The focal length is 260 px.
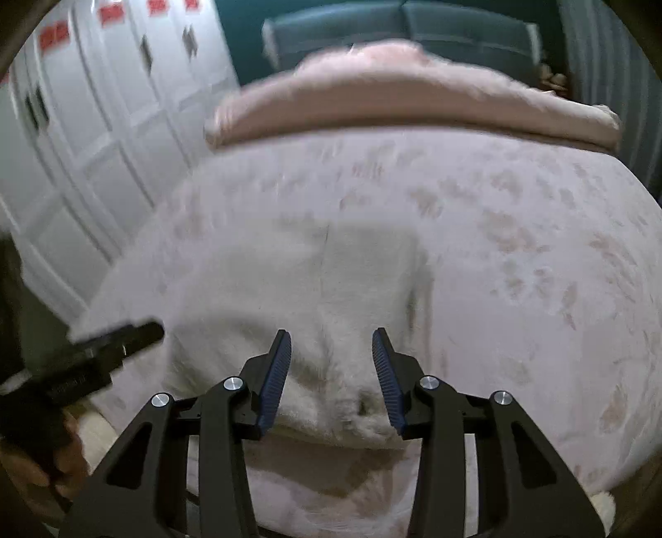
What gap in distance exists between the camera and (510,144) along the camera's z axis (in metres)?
0.513

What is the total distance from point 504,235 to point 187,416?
407mm

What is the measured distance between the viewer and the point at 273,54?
1.224m

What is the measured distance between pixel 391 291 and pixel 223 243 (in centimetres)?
31.9

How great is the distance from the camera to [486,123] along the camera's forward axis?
59.2cm

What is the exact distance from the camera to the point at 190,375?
0.173 meters

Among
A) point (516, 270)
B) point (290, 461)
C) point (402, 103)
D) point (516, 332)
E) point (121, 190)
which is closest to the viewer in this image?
point (290, 461)

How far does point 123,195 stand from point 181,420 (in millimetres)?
1332

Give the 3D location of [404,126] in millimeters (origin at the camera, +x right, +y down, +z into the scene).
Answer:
(217, -432, 653)

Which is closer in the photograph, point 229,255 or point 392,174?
point 229,255

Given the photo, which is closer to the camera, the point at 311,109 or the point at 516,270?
the point at 516,270

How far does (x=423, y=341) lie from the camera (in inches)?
9.54

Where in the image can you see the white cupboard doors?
(123, 123)

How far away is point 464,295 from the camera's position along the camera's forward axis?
267 mm

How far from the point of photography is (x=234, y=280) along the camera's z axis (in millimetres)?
248

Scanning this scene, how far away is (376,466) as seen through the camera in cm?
17.2

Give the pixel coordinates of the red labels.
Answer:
(111, 9)

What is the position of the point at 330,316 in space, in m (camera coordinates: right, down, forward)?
(-0.001, 0.040, 0.218)

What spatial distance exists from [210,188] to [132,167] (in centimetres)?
80.1
